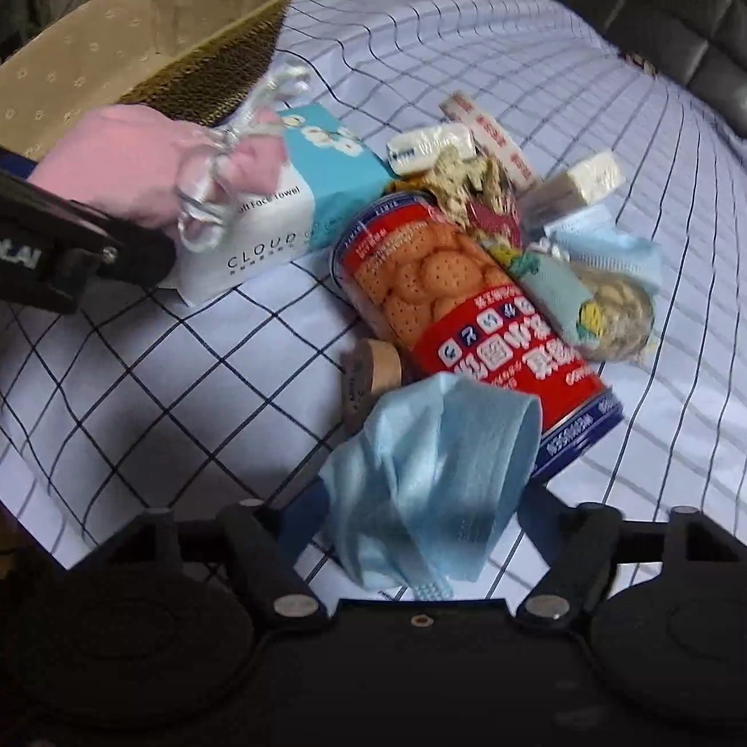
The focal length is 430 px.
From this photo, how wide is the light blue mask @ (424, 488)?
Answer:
approx. 6.6cm
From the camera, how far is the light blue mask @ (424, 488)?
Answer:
approx. 13.2cm
